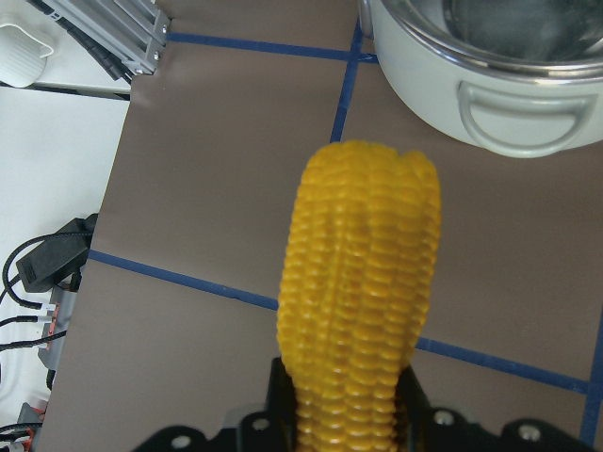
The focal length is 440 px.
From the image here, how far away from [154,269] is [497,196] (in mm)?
329

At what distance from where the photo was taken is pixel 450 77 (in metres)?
0.264

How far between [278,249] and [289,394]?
27.7 centimetres

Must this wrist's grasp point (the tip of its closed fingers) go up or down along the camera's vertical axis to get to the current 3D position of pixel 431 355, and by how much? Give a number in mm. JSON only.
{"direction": "down", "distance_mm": 48}

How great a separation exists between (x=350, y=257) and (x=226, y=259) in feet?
0.987

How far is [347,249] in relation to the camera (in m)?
0.135

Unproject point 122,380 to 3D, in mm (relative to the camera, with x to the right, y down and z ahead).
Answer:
(-183, 155, 433)

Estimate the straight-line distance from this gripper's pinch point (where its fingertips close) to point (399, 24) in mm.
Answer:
212

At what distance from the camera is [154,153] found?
1.511 feet

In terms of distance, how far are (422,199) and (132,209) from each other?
38.8 centimetres

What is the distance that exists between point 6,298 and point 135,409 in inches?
10.18

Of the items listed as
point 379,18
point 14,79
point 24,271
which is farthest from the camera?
point 14,79

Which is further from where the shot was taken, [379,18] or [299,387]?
[379,18]

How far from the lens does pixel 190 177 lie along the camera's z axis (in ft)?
1.456

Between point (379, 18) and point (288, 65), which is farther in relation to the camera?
point (288, 65)

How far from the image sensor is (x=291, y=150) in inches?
16.43

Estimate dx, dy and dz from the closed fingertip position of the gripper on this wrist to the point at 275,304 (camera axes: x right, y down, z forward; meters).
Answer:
(-0.039, 0.014, 0.239)

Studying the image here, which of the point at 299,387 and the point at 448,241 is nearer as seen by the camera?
the point at 299,387

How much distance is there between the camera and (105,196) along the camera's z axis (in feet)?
1.546

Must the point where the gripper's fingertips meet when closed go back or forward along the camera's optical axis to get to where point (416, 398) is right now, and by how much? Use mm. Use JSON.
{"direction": "back", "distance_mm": 34}

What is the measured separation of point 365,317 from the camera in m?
0.131

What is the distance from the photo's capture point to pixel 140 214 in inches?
17.91

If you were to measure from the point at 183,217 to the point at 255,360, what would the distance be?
15.9 centimetres

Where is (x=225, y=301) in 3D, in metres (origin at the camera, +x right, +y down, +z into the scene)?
(-0.076, 0.073, 0.414)

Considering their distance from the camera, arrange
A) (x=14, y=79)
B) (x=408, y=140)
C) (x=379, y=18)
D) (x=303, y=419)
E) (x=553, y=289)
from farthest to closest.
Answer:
(x=14, y=79) > (x=408, y=140) > (x=553, y=289) > (x=379, y=18) > (x=303, y=419)

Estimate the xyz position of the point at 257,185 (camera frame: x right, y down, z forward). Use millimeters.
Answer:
(-46, -38, 422)

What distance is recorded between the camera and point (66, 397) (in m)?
0.449
